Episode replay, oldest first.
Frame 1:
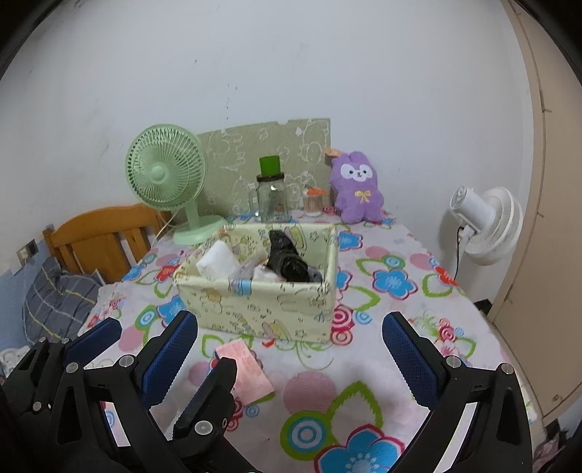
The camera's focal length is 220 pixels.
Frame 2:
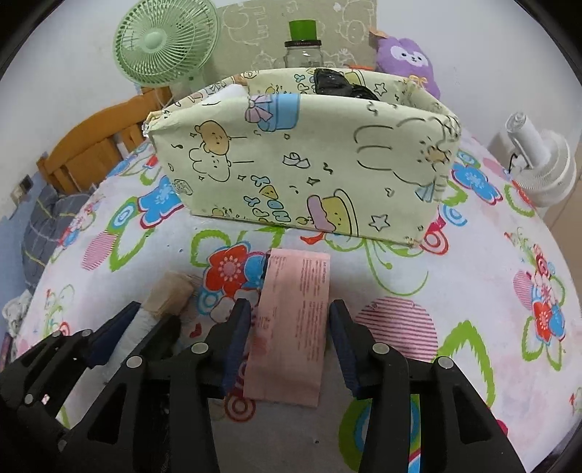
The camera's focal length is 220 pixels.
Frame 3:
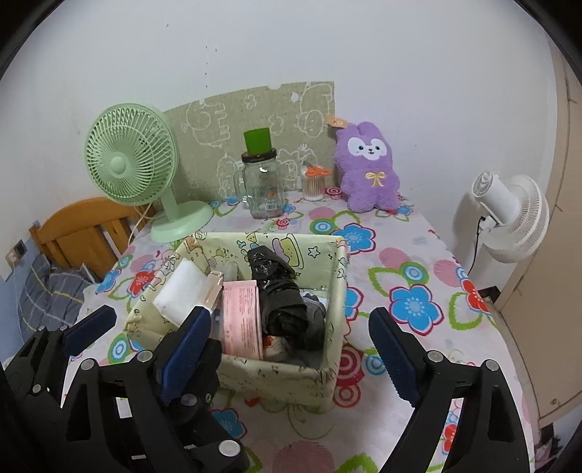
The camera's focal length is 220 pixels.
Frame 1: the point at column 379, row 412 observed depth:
16.8 centimeters
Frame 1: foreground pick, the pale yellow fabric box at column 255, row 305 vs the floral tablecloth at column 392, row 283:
the pale yellow fabric box
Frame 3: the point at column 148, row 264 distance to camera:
39.2 centimeters
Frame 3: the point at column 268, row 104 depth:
44.2 centimeters
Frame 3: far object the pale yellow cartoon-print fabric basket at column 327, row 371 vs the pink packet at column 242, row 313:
the pink packet
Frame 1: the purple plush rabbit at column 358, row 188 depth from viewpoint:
54.2 centimeters
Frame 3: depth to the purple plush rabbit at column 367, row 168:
41.8 centimeters
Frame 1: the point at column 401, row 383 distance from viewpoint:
19.1 centimeters
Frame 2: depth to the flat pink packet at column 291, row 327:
11.2 centimeters
